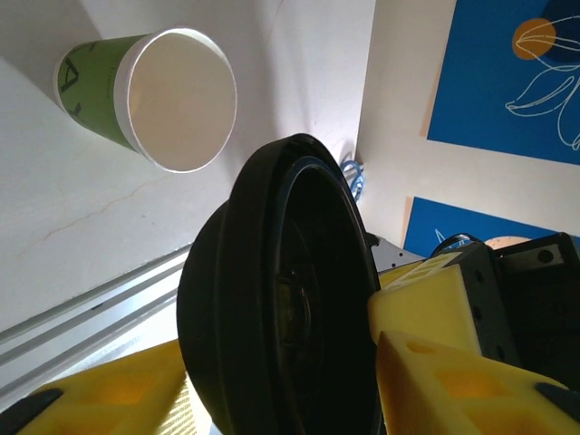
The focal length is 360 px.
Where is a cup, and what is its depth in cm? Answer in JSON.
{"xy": [138, 111], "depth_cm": 28.0}
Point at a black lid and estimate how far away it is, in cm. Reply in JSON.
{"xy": [260, 333], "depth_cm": 6.4}
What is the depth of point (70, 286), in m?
0.306
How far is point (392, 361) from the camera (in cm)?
8.1
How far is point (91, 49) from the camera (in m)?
0.223
